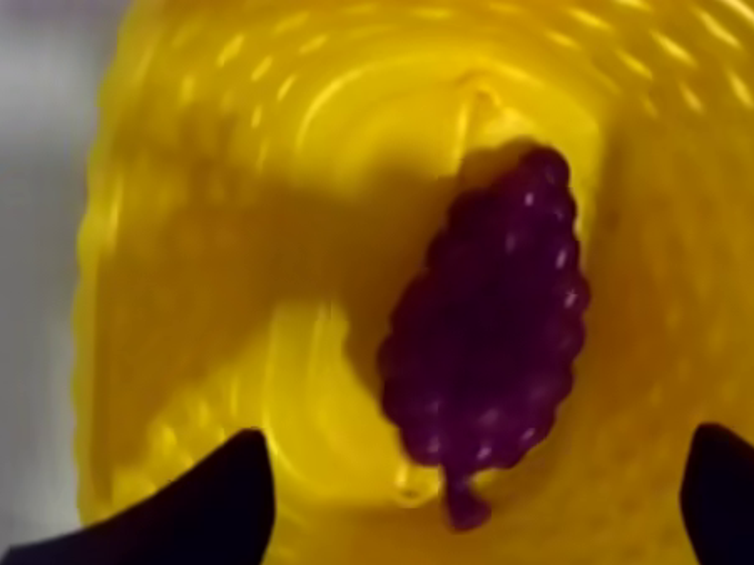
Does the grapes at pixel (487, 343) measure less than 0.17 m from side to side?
yes
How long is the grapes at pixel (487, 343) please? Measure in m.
about 0.122 m
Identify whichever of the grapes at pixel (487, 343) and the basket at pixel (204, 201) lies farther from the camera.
the grapes
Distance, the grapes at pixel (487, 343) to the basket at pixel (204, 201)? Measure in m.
about 0.110 m
